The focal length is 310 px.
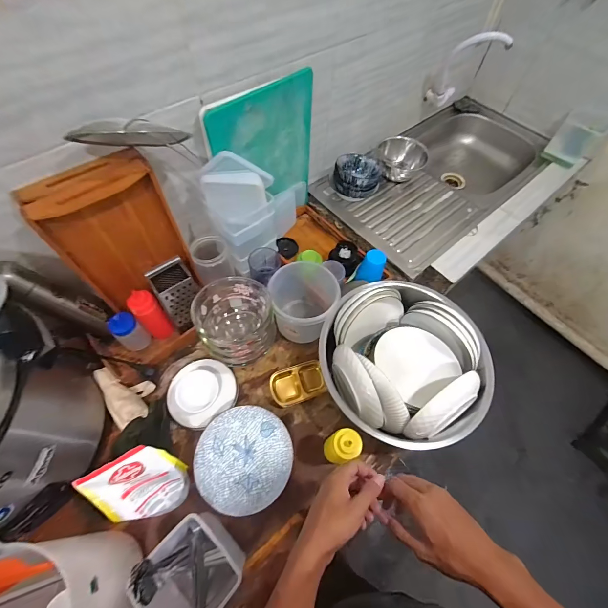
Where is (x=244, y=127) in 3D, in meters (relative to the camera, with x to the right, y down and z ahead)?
(-0.135, -0.398, 0.690)

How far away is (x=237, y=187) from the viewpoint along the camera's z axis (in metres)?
0.708

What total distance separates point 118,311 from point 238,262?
0.321 metres

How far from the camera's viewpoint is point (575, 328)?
159.1 cm

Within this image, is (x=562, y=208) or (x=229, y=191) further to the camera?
(x=562, y=208)

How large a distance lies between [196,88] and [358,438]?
0.765 meters

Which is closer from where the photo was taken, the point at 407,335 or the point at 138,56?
the point at 138,56

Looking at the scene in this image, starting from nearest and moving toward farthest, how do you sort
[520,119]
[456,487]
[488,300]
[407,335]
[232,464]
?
[232,464]
[407,335]
[520,119]
[456,487]
[488,300]

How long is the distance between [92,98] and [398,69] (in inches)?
37.49

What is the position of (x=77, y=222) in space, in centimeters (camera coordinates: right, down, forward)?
(-41.9, -15.1, 56.8)

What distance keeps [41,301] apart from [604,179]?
1.835 m

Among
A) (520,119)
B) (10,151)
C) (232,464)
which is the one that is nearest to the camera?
(10,151)

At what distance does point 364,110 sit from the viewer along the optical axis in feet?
3.432

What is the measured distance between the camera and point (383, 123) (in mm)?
1143

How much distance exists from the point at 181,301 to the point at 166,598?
1.858ft

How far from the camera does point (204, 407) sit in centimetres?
72.5

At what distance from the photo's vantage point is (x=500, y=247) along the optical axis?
5.391 ft

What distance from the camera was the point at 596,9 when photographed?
941 mm

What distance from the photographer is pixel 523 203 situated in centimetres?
103.1

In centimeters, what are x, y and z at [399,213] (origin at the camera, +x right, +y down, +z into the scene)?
(31.8, -30.2, 103.2)

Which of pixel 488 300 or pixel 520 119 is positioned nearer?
pixel 520 119

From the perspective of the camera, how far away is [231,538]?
62.1 cm

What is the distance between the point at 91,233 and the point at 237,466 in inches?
21.92
